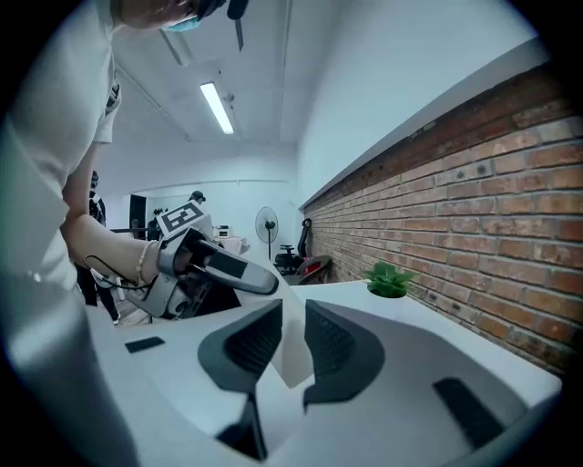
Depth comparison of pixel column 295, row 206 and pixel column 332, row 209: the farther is pixel column 295, row 206.
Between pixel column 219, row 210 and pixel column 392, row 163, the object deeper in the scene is pixel column 219, row 210.
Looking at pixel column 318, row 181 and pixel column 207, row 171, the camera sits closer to pixel column 318, row 181.
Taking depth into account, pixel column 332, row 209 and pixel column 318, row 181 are 0.38 m apart.
